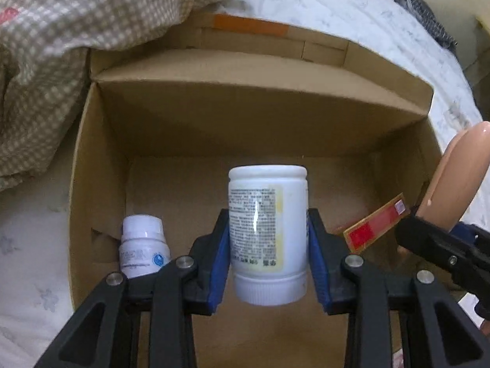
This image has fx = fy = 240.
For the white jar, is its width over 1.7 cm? yes
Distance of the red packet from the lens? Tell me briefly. 18.2 cm, roughly.
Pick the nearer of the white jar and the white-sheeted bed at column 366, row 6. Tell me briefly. The white jar is in front.
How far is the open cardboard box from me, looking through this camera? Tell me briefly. I'd estimate 15.1 cm.
